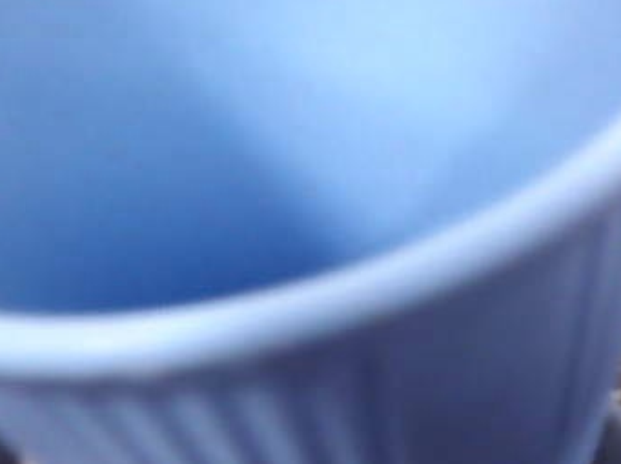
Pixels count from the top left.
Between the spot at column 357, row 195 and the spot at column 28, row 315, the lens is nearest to the spot at column 28, row 315.
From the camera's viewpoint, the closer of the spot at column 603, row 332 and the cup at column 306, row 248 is the spot at column 603, row 332.
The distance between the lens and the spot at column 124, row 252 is 12 cm.
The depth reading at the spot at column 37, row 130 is 10 cm.
